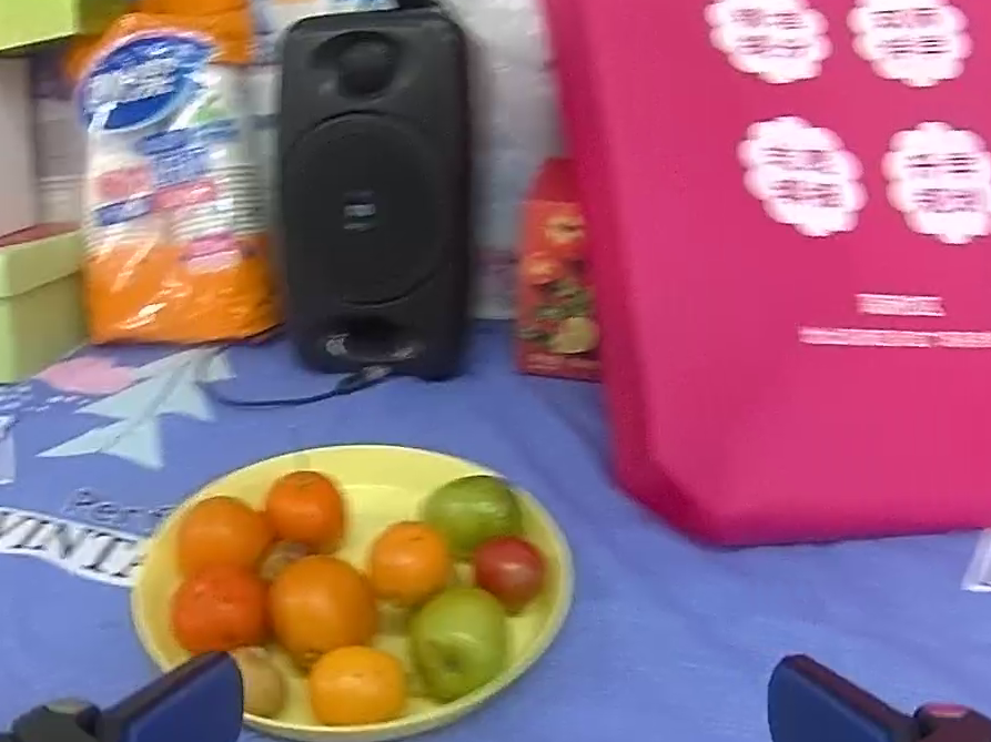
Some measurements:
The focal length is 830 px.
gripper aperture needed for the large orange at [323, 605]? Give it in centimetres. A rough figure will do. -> 4 centimetres
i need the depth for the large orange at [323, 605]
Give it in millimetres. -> 290 millimetres
